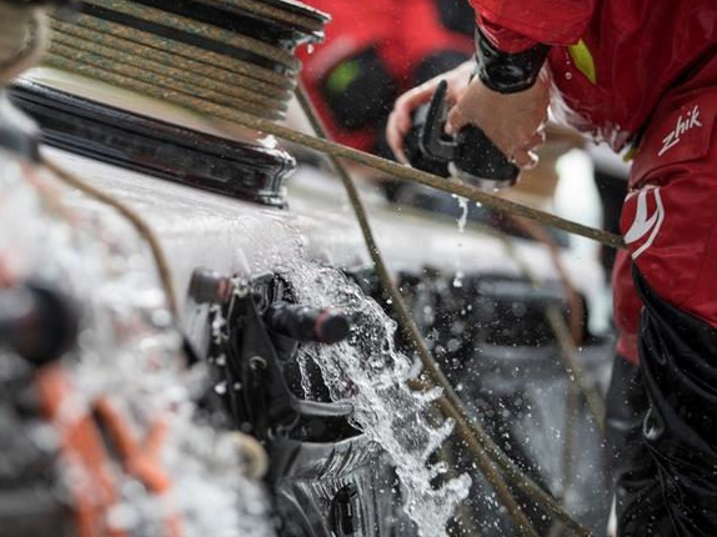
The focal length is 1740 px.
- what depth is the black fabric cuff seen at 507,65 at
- 2.24 meters
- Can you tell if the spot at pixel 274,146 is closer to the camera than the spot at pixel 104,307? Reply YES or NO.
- NO
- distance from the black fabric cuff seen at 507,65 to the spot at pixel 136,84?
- 0.48 meters
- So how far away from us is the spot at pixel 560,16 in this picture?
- 2.13 meters
